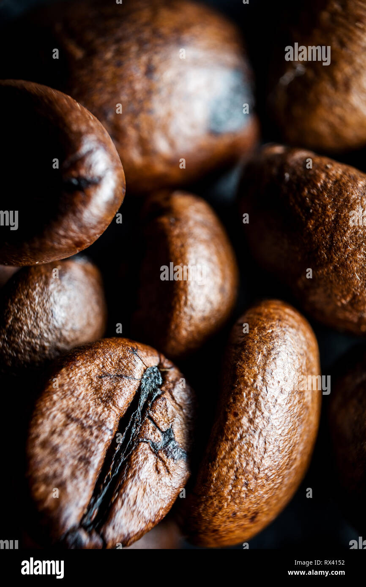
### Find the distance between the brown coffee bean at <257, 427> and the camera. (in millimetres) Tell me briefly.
The range from the camera to the brown coffee bean at <257, 427> is 24 mm.

